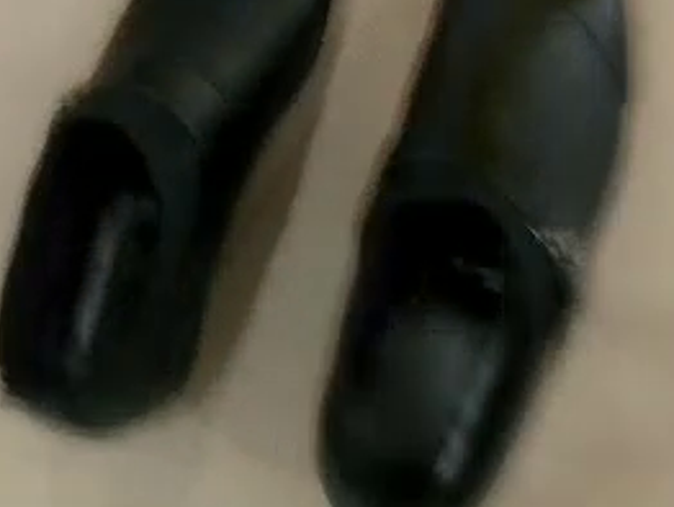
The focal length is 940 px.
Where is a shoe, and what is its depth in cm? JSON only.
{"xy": [150, 150], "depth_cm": 31.9}
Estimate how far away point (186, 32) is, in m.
0.348
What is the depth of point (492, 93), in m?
0.317
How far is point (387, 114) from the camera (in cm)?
39.3
